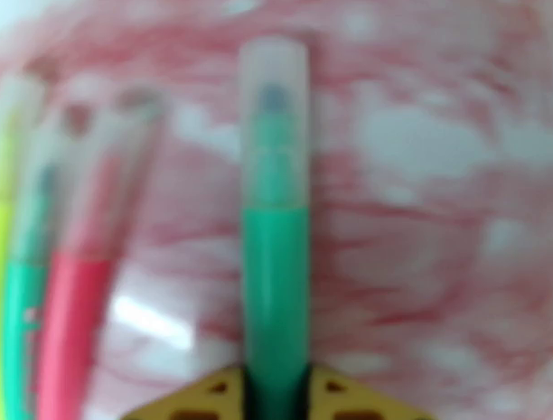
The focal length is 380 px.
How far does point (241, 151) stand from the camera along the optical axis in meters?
0.089

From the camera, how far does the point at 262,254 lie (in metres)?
0.080

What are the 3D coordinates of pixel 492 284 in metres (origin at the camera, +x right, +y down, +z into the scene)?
(0.060, 0.021, 0.090)

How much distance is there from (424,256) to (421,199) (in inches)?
0.58

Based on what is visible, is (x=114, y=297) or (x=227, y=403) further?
(x=114, y=297)

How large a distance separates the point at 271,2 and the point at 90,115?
0.056 meters

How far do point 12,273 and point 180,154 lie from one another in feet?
0.194

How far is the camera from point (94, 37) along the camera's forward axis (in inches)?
3.43

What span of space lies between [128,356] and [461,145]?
0.353ft

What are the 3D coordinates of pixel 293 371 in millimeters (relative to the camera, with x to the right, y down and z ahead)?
(4, 37, 81)

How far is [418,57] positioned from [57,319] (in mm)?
115

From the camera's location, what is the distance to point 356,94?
0.283ft

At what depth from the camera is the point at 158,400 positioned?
0.231ft

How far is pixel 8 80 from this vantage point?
8.4 cm

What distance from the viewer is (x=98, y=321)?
9.5cm

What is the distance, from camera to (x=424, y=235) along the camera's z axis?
8.9 cm

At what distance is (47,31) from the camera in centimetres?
8.7

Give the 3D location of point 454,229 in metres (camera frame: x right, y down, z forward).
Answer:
(0.046, 0.005, 0.089)

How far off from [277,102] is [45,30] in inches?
3.04
